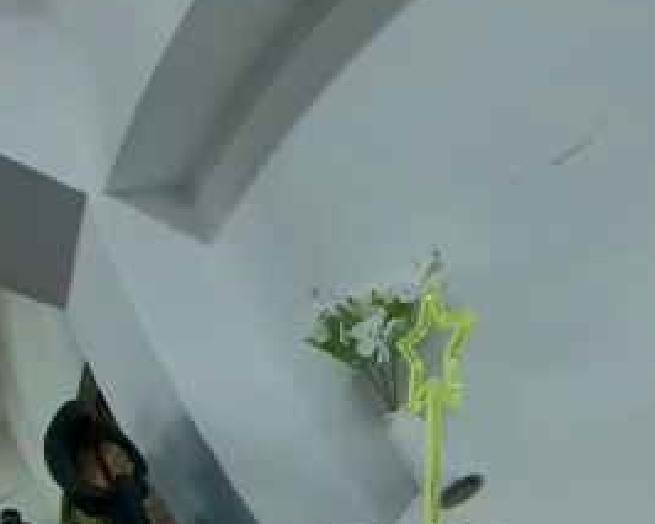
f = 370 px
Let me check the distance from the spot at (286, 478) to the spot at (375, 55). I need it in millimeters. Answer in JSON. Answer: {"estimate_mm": 651}
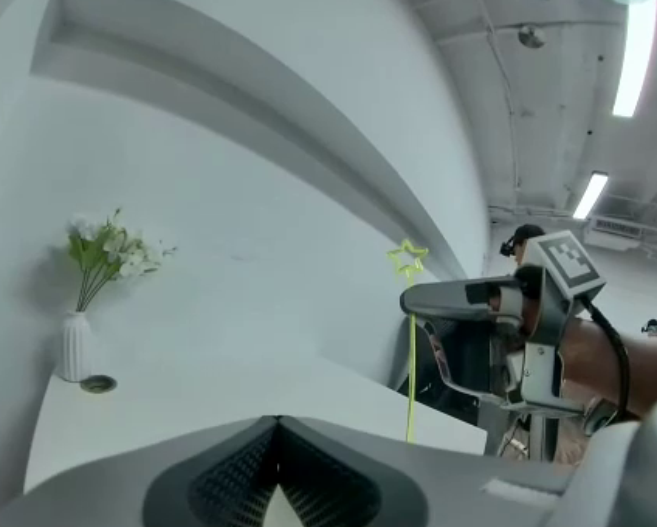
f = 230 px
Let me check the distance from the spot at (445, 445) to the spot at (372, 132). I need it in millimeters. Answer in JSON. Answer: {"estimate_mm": 857}
